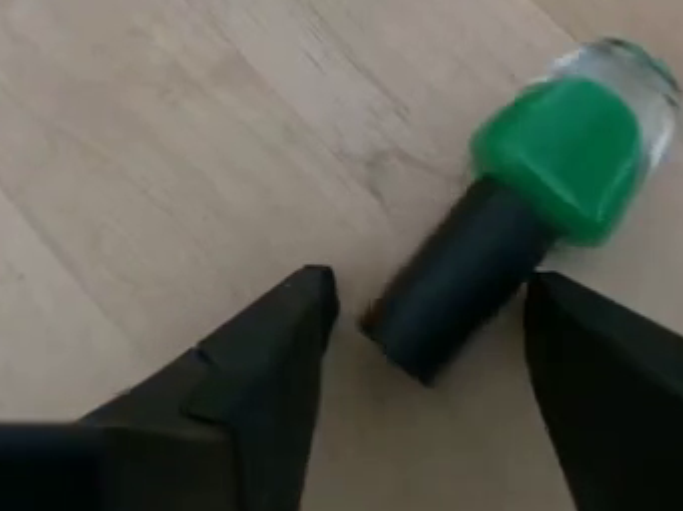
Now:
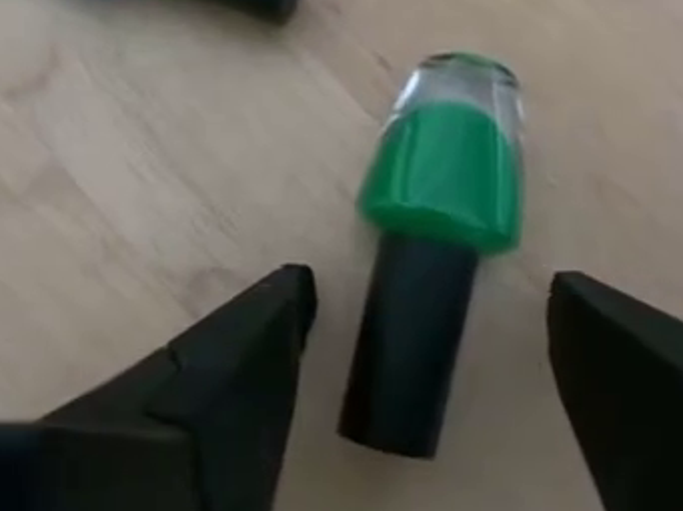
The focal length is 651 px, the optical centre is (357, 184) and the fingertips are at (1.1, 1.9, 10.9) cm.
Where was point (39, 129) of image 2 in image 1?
[215, 21]
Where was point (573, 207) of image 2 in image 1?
out of view
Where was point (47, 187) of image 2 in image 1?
[226, 74]
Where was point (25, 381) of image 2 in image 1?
[215, 254]
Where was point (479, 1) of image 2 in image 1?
out of view
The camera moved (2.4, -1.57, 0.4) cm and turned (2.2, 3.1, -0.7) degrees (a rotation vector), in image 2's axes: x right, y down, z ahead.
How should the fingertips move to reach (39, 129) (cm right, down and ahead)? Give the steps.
Match in image 1: (215, 21)
Lens distortion: small
Without the rotation = (215, 21) rotated by (-2.2, -3.1, 0.7) degrees = (181, 43)
Parallax in x = 181 - 39 = 142 px
Pixels from centre = 181 - 357 = -176 px
Depth = (focal length * move right - pixels from centre * move ahead) / parallax = (651 * 2.4 - (-176) * 0.4) / 142 = (1562.4 - (-70.4)) / 142 = 1632.8 / 142 = 11.5 cm
Right of the camera = (x - centre x) * depth / focal length = (39 - 357) * 11.5 / 651 = -5.6 cm
Down from the camera = (y - centre y) * depth / focal length = (129 - 184) * 11.5 / 651 = -1.0 cm
Offset = (right, down, depth) - fingertips = (-5.6, -1.0, 11.5) - (1.1, 1.9, 10.9) = (-6.7, -2.9, 0.6) cm
Between the fingers? no
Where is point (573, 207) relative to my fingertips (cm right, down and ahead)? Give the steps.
Match in image 1: out of view, so can't triangulate
Depth by eye: about 11.6 cm
Right of the camera = (x - centre x) * depth / focal length = (573 - 357) * 11.6 / 651 = 3.8 cm
Down from the camera = (y - centre y) * depth / focal length = (207 - 184) * 11.6 / 651 = 0.4 cm
Offset = (right, down, depth) - fingertips = (3.8, 0.4, 11.6) - (1.1, 1.9, 10.9) = (2.7, -1.5, 0.7) cm
Between the fingers? maybe
